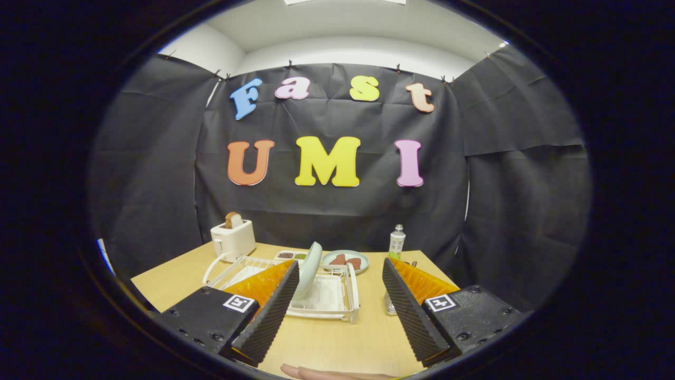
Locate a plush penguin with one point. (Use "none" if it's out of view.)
none
Locate the rack with one point. (Use "none" if it's out of view.)
x=326, y=303
Find a toaster and give the pixel. (Use "none" if it's out of view.)
x=232, y=238
i need the depth for the surface at x=399, y=115
A rough figure will do. Spell it out.
eight hundred sixty-eight millimetres
